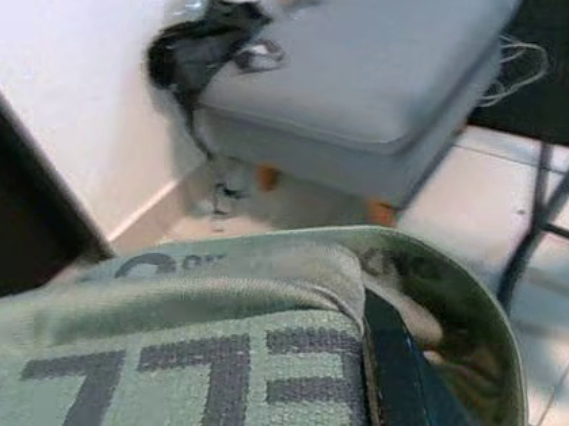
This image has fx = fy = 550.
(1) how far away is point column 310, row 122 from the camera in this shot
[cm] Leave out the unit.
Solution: 86.9
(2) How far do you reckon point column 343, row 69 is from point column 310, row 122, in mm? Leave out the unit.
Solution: 126
